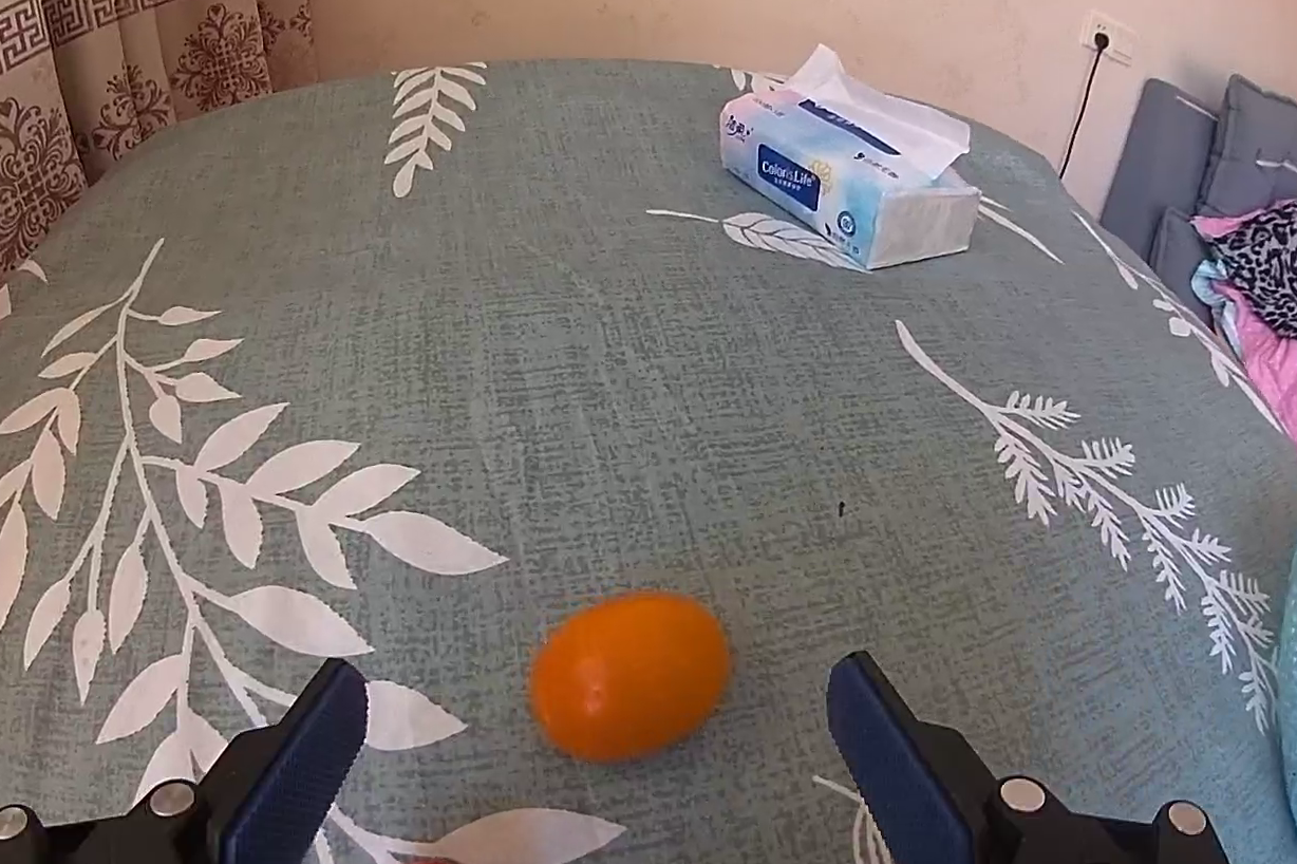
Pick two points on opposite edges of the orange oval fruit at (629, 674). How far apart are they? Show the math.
Real size ~ 3.4 cm
Edges: (598, 603), (662, 747)
Size in the image = sqrt((662 - 598)**2 + (747 - 603)**2) = 158 px
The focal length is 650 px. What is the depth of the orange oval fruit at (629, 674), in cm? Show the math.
Depth = focal length * real size / size in the image = 650 * 3.4 / 158 = 14.0 cm
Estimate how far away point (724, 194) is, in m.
0.321
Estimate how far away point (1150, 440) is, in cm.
22.7
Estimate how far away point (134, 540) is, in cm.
17.0
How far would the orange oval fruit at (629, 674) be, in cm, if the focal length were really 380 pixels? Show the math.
Depth = focal length * real size / size in the image = 380 * 3.4 / 158 = 8.2 cm
